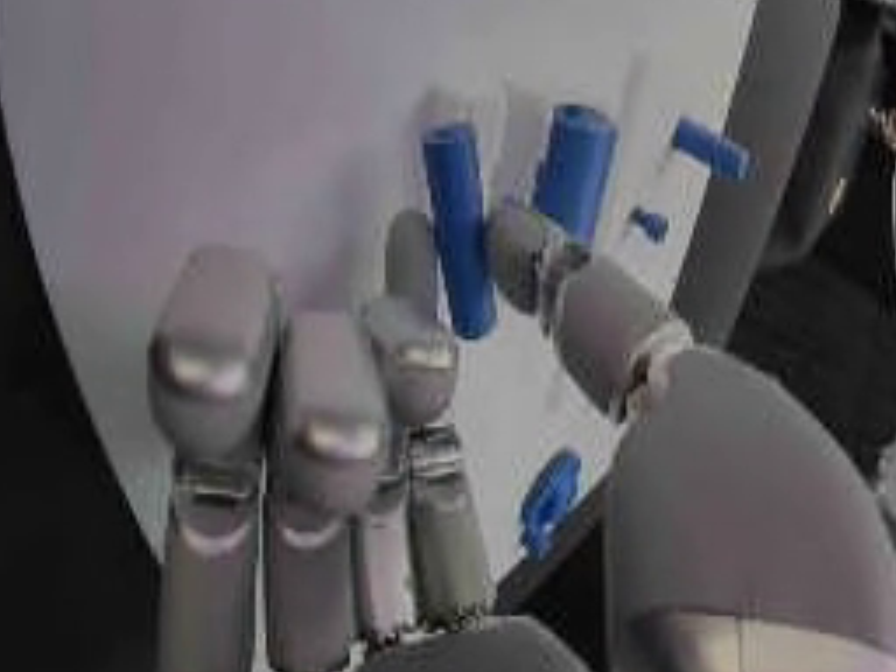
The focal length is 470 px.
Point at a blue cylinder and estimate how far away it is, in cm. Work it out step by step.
Pixel: (572, 180)
Endpoints: (543, 163), (607, 179)
Size in pixels = sqrt((607 - 543)^2 + (179 - 163)^2) = 66 px
Physical size ≈ 2.3 cm
Distance from the camera = focal length * physical size / size in pixels = 470 * 2.3 / 66 = 16.4 cm
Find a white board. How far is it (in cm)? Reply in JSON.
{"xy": [229, 1], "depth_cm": 8.2}
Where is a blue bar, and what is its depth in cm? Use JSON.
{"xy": [722, 159], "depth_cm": 22.3}
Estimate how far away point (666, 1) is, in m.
0.189
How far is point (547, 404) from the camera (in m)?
0.285
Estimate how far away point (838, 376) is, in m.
1.900
